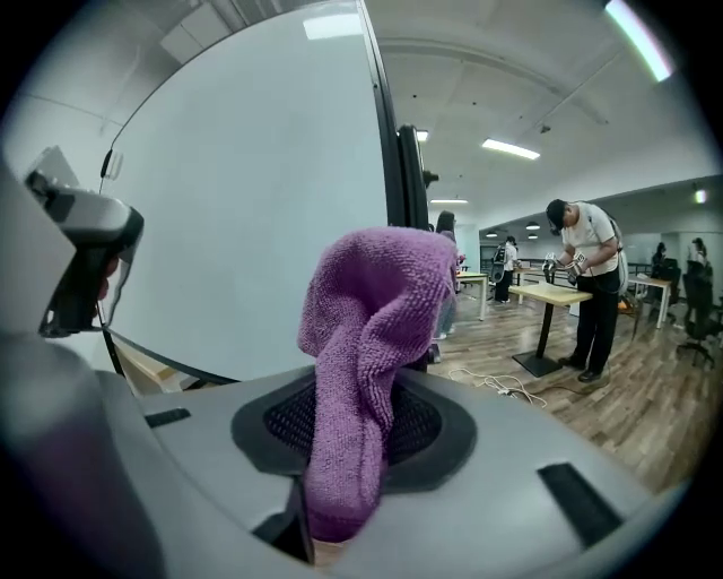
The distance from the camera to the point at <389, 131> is 16 cm.
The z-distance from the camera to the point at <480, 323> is 234 cm.
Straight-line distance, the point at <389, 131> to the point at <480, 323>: 302 cm.
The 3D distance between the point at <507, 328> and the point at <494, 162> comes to 379 cm.
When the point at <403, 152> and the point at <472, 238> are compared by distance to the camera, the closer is the point at <403, 152>.
